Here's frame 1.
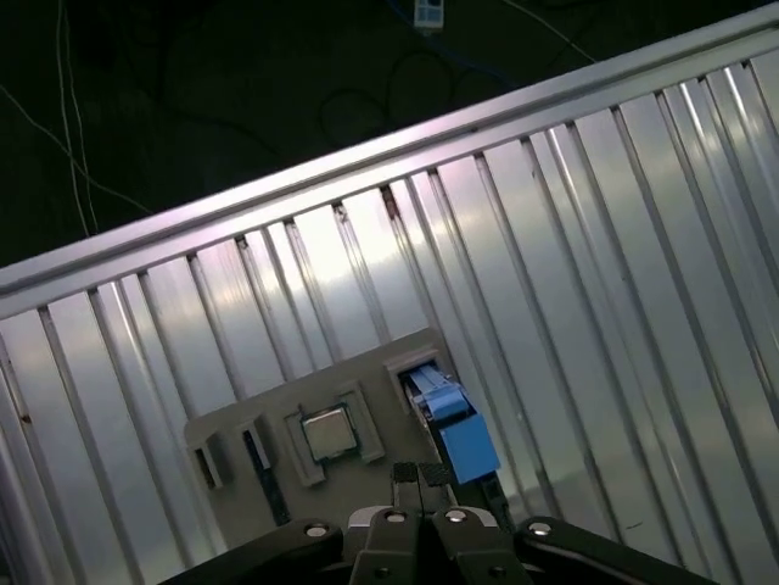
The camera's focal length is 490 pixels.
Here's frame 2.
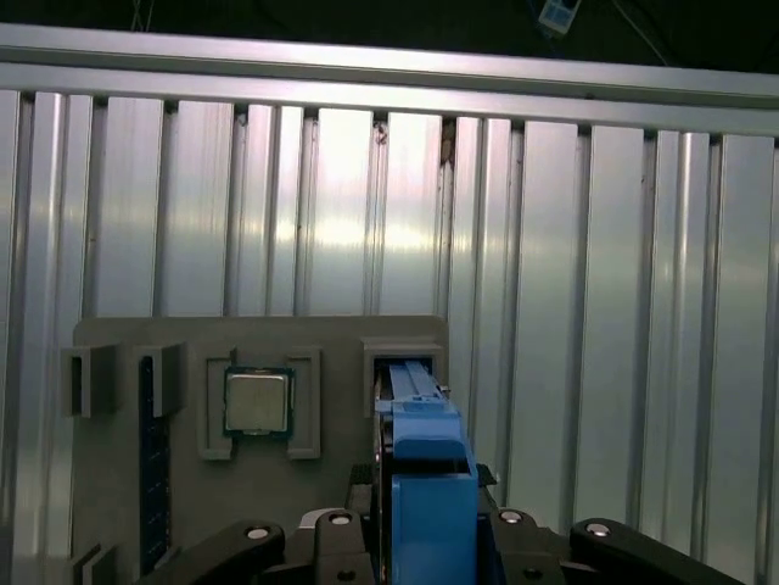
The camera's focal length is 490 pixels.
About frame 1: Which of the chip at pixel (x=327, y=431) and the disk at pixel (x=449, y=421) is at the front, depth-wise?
the disk
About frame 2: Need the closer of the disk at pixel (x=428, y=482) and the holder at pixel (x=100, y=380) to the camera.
the disk
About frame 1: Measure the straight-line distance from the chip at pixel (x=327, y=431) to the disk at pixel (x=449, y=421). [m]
0.155 m
